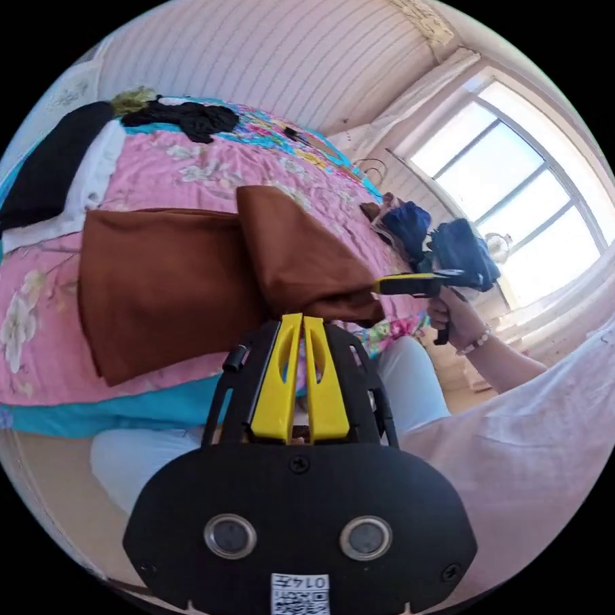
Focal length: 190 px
Prompt: Please verify whether the lens is less than 800 mm from the surface at [463, 370].
Response: no

Prompt: Can you tell how far the surface at [219, 176] is from the camera? Measure in mm. Tell me briefly.
Response: In this image, the depth of the surface at [219, 176] is roughly 452 mm.

Prompt: Am I right that the surface at [350, 200] is closer to the camera than the surface at [405, 310], or not?
Response: no

